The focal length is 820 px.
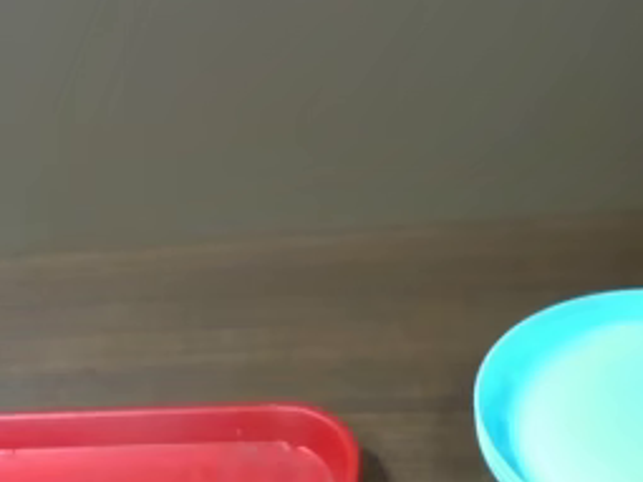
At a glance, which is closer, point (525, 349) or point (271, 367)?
point (525, 349)

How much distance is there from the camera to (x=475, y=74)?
570mm

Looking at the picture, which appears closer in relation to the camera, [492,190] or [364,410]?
[364,410]

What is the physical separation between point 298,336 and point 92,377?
12.7cm

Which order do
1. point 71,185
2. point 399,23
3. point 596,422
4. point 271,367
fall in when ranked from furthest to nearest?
point 71,185, point 399,23, point 271,367, point 596,422

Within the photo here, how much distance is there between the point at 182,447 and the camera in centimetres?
41.7

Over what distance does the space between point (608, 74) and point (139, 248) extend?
14.87 inches

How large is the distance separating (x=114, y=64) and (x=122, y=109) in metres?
0.034

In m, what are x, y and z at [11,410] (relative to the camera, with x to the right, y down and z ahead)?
(-0.178, 0.098, 0.472)

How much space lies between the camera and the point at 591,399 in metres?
0.388

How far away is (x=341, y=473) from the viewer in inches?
14.82

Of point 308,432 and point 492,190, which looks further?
point 492,190

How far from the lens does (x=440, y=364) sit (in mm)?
455

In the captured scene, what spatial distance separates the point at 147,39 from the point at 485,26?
237 mm

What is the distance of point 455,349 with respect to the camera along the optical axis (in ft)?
1.528

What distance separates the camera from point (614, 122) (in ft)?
1.880

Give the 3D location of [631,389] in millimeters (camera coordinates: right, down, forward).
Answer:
(150, 72, 390)

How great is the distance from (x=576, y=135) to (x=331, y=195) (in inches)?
7.22

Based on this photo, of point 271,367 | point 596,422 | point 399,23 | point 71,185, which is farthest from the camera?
point 71,185

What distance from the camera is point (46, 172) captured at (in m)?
0.645

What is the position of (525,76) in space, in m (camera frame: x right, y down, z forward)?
(0.142, -0.113, 0.566)

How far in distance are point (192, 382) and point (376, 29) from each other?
26.9cm

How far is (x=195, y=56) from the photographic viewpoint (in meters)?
0.588
